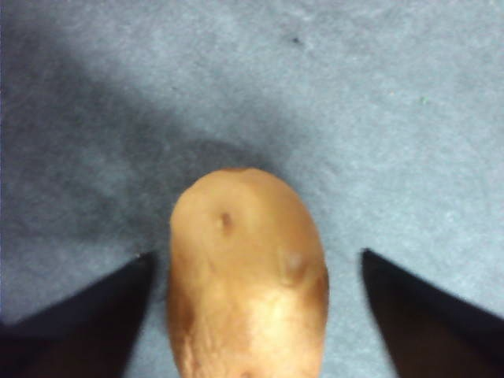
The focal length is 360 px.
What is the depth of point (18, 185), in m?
0.141
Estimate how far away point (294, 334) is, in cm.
11.0
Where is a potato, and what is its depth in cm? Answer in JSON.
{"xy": [248, 276], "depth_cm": 10.6}
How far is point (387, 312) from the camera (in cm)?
11.2
